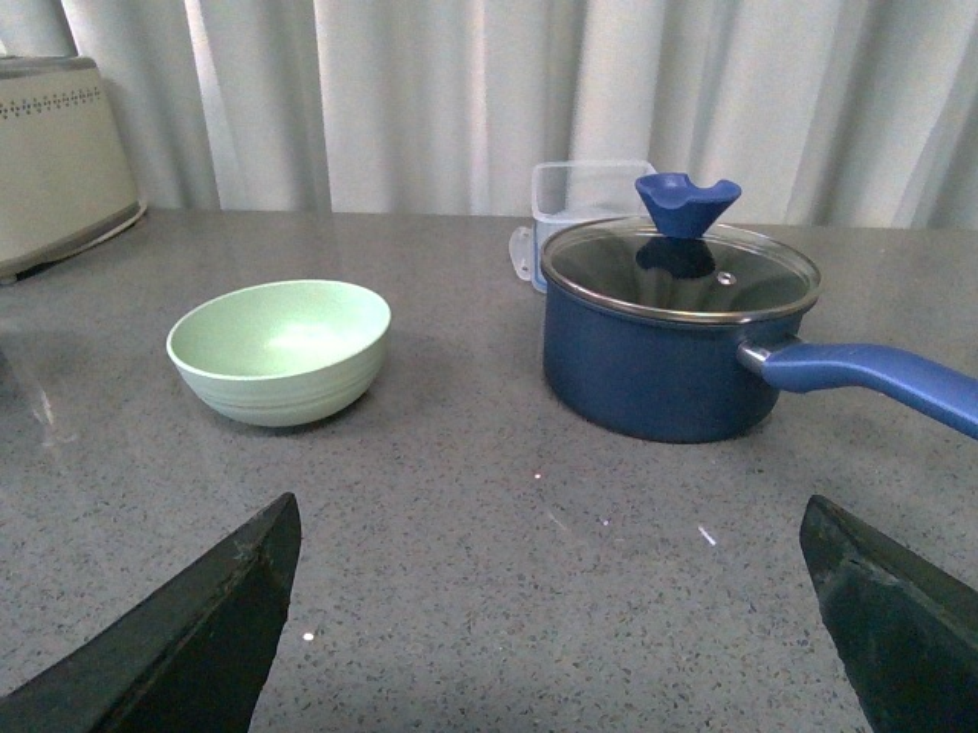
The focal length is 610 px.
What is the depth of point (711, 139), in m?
0.721
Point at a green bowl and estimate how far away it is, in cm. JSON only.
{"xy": [277, 355], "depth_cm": 44.1}
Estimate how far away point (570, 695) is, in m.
0.237
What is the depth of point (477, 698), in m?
0.236
